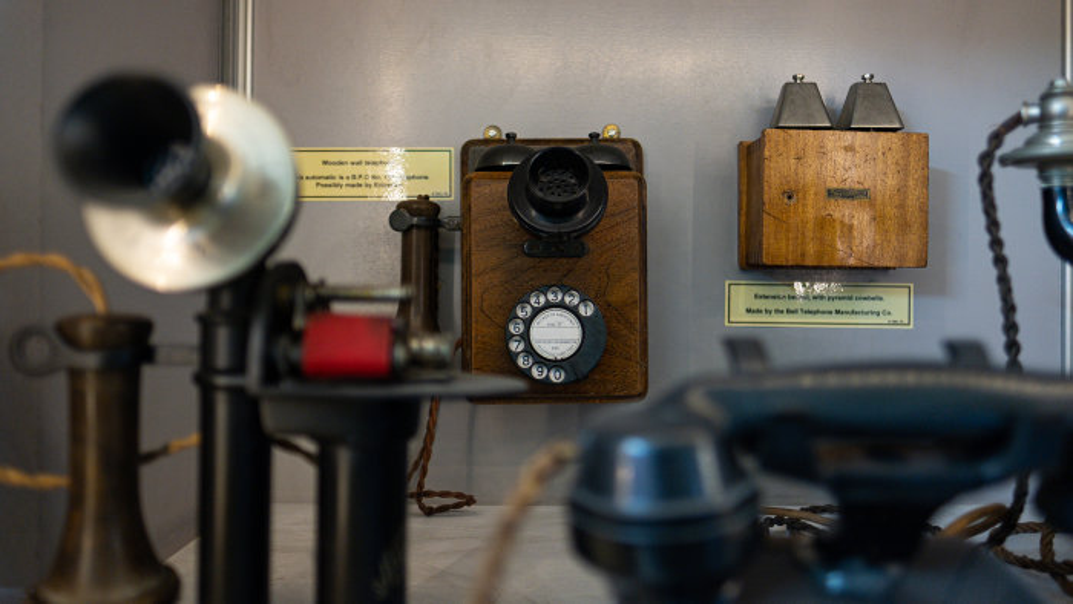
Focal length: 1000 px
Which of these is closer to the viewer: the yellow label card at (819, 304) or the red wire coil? The red wire coil.
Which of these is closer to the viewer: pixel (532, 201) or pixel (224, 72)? Pixel (532, 201).
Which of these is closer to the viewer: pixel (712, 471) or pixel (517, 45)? Pixel (712, 471).
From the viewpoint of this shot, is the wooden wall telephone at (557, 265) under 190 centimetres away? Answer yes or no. Yes.
